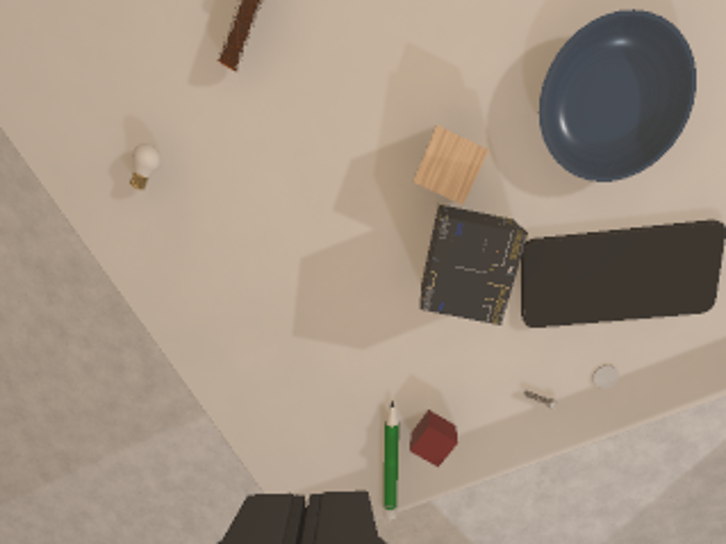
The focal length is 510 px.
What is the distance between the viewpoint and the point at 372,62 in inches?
16.61

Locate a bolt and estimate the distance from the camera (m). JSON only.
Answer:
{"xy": [246, 10], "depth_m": 0.409}

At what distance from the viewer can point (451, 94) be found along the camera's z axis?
0.419 m

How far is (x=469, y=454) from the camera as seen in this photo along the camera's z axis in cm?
48.5

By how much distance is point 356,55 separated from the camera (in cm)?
42.2

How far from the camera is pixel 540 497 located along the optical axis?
1469 millimetres

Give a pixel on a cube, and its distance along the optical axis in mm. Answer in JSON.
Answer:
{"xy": [433, 438], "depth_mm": 449}

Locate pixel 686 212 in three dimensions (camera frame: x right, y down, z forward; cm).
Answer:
(26.1, -4.1, 41.5)

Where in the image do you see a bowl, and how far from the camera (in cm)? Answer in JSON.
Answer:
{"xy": [617, 96], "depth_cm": 40.1}

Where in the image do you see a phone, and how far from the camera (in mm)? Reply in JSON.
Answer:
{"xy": [622, 274], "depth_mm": 422}

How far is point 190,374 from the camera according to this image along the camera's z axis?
501 mm

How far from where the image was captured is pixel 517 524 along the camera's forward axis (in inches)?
59.10

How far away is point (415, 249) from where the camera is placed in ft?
1.468

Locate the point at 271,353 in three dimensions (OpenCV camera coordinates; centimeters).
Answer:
(-8.4, 8.4, 48.5)

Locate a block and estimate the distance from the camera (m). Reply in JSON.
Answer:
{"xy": [449, 165], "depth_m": 0.390}

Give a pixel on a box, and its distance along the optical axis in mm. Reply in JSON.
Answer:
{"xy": [472, 265], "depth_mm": 373}
